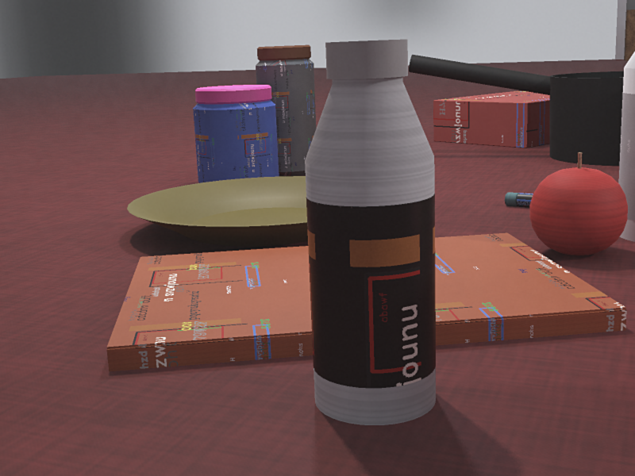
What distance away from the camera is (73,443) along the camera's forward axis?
30.4 centimetres

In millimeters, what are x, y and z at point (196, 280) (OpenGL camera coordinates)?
(-69, -24, -472)

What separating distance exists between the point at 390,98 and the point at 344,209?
0.043 meters

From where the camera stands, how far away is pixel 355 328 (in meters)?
0.301

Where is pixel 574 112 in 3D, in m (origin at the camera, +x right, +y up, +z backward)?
(0.286, 0.140, -0.915)

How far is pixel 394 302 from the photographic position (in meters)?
0.299

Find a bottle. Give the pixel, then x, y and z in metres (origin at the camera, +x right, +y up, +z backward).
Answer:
[371, 241], at (0.019, -0.001, -0.293)

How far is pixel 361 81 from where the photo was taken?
0.956 ft

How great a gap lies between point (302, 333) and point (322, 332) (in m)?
0.069

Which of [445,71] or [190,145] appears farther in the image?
[190,145]

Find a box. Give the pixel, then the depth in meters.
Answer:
(494, 120), 1.100 meters

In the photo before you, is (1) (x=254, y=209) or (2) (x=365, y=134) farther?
(1) (x=254, y=209)

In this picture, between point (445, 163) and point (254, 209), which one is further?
point (445, 163)

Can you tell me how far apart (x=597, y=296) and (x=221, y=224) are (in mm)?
330

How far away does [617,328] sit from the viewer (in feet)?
1.302

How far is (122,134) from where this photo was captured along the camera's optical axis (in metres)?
1.470

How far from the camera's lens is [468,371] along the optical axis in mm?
356

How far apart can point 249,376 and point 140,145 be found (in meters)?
0.975

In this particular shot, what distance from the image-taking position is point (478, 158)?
99.8 cm
